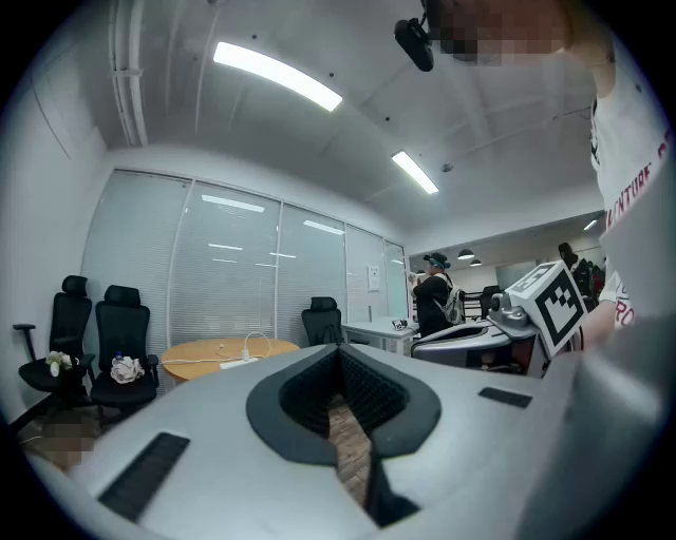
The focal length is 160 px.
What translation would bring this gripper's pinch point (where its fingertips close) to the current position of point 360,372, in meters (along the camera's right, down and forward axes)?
(0.005, 0.005, -0.032)

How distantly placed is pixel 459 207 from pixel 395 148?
1.945 meters

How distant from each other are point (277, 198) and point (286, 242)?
1.915ft

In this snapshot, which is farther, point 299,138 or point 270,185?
point 299,138

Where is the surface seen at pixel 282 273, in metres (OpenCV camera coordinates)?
(-0.625, 0.074, 1.785)

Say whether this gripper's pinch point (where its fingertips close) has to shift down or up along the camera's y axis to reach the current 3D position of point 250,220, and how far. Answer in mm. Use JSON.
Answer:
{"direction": "up", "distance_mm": 582}

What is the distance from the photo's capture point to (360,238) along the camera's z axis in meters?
2.752

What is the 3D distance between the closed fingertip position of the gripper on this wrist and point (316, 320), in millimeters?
1692

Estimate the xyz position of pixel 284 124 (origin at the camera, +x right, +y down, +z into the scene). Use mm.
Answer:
(-778, -2143, 1851)

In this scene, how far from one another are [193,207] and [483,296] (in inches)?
168.80

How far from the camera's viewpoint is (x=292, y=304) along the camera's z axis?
70.57 inches

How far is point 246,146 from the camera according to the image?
1689 millimetres

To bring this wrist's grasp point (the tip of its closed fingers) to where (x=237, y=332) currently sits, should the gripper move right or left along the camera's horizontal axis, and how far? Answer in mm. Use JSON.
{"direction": "left", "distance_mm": 1004}

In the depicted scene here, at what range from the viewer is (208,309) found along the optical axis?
125.5 centimetres

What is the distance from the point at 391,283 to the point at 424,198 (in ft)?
7.199

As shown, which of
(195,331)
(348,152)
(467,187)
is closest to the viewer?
(195,331)

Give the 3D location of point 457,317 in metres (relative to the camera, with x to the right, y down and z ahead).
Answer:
(1.312, 0.551, 1.439)

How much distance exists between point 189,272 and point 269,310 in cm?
90.1

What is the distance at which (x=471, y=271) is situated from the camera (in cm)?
443.0

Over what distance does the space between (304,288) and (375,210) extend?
2311 mm

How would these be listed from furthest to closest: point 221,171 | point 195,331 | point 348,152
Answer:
1. point 348,152
2. point 221,171
3. point 195,331

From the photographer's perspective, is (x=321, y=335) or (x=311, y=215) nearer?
(x=321, y=335)

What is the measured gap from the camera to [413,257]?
391.2 cm

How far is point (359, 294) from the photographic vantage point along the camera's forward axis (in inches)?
98.56

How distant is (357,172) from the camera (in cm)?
284.0

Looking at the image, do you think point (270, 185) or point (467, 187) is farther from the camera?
point (467, 187)

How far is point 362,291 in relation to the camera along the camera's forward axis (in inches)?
100.95
